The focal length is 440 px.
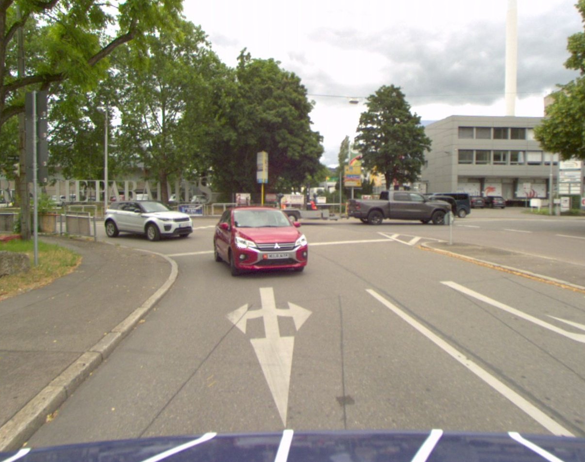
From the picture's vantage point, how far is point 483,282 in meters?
9.24

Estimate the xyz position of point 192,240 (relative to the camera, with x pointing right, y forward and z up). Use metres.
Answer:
(-4.15, 18.35, -0.37)

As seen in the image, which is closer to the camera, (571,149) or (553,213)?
(571,149)

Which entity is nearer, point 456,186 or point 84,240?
point 84,240

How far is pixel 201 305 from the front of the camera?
7417 mm

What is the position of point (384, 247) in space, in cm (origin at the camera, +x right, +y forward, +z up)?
(323, 1550, -57)

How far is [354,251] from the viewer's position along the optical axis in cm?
1463

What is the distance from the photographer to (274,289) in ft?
28.6

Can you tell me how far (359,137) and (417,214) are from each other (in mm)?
18062

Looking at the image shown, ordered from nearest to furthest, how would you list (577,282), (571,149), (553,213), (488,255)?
(577,282)
(488,255)
(571,149)
(553,213)

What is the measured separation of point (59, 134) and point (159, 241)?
2525cm

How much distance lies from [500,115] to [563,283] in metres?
58.3

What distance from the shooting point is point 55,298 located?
7.76m

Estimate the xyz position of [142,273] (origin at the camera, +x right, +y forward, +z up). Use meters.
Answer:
(-3.51, 10.31, -0.98)

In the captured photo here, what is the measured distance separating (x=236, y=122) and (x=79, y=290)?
3034 cm

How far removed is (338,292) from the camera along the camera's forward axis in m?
8.40

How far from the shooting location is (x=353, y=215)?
24.4m

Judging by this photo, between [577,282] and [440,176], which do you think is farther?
[440,176]

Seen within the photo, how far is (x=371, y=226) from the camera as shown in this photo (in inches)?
972

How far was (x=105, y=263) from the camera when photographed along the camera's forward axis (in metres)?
12.1

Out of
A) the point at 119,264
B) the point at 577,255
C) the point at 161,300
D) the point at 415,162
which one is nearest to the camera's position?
the point at 161,300

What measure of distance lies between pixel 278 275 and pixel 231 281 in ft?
3.48

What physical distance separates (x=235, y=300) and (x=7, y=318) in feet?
11.0
